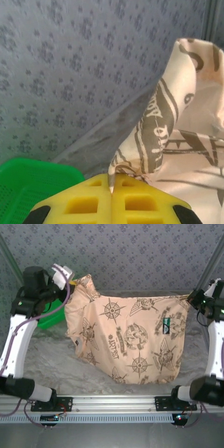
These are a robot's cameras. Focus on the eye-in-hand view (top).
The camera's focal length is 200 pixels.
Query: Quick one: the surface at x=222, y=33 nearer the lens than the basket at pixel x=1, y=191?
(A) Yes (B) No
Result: B
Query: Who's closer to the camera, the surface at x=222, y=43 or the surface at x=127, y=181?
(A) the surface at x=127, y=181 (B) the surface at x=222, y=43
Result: A
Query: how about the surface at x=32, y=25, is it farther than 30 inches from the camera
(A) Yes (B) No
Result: B
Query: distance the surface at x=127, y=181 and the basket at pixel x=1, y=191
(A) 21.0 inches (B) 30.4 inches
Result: A
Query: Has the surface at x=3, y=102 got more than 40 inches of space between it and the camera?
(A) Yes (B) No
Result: B
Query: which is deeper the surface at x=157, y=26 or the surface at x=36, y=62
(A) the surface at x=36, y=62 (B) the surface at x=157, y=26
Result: B
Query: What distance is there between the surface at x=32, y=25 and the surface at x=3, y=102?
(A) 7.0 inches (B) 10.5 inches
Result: A
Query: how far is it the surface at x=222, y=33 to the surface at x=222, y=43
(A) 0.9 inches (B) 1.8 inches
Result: B
